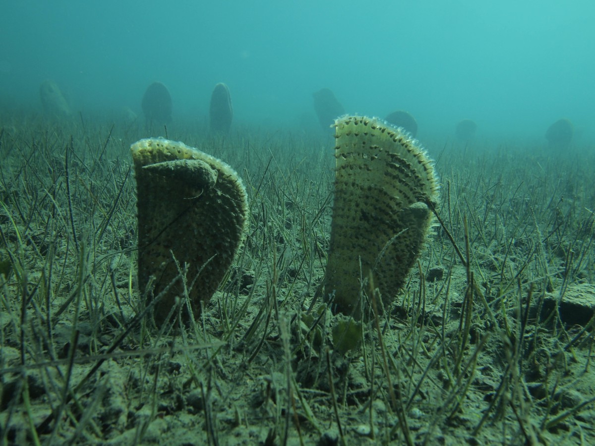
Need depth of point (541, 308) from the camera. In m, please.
Estimated at 0.437 meters.
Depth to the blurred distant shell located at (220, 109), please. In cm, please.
Close to 204.1 centimeters.
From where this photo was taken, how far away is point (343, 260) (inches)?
I'd estimate 16.5 inches.
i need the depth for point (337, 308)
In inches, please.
About 16.8 inches from the camera.
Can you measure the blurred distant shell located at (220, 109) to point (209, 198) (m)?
Straight line: 1.775 meters.
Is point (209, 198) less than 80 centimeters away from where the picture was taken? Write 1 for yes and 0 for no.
1
